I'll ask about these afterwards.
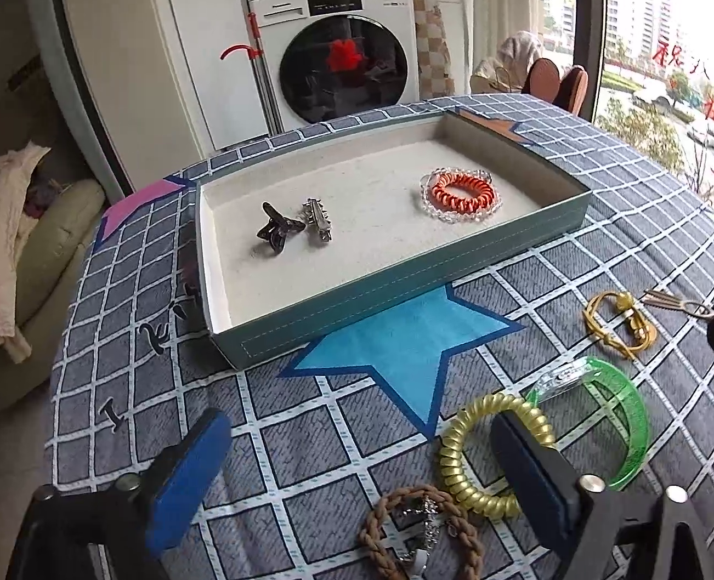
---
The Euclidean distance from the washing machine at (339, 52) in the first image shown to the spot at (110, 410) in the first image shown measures 130.6 cm.
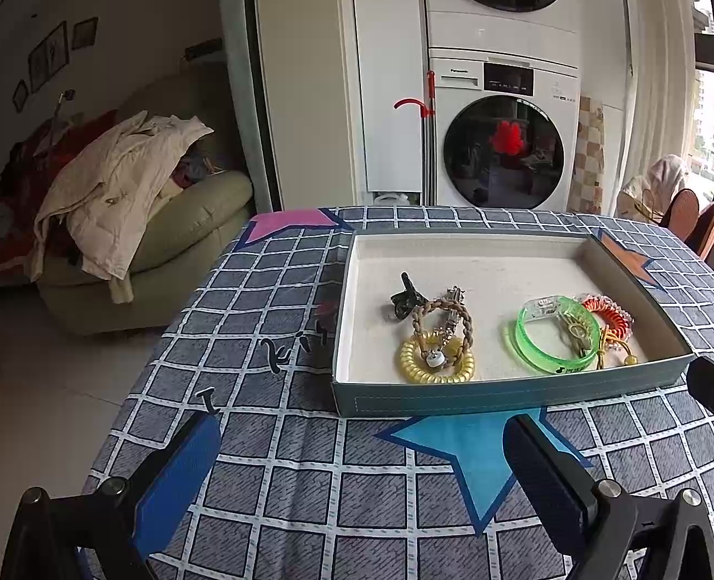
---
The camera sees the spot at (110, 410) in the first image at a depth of 17.9 cm.
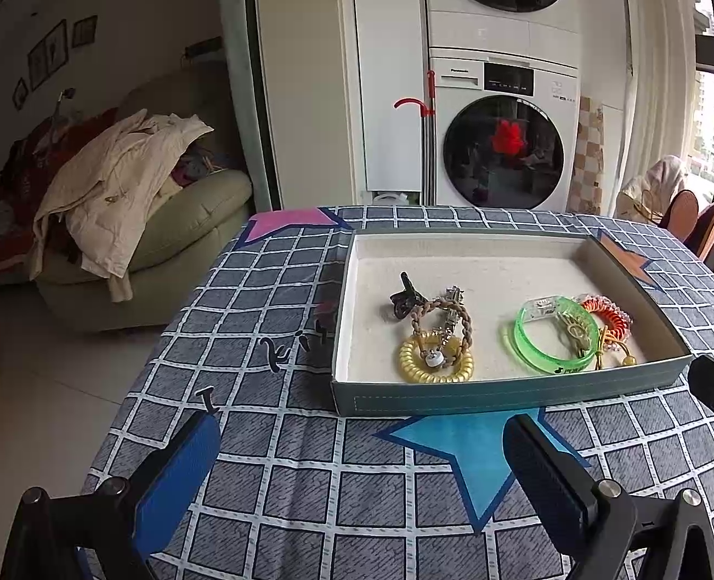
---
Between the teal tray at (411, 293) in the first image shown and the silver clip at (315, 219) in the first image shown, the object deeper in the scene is the silver clip.
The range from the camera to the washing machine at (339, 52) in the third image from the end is 104.2 cm.
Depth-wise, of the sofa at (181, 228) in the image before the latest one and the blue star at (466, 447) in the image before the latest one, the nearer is the blue star.
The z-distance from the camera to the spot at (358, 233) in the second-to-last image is 36.8 cm.
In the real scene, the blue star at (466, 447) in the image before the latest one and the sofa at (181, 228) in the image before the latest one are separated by 89.8 cm, point to point.
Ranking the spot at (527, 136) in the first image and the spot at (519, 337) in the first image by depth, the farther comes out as the spot at (527, 136) in the first image.
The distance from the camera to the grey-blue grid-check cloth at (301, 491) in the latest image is 16.7 cm.
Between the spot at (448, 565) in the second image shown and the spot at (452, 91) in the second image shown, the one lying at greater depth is the spot at (452, 91) in the second image shown.
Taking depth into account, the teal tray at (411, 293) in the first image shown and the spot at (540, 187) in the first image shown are 18.1 cm apart.
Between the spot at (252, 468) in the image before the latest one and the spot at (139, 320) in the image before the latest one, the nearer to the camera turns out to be the spot at (252, 468) in the image before the latest one.
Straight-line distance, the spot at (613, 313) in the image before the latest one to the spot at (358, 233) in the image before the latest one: 27.9 cm.
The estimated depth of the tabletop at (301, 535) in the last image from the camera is 14.5 cm.
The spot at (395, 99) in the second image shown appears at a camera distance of 115.7 cm.
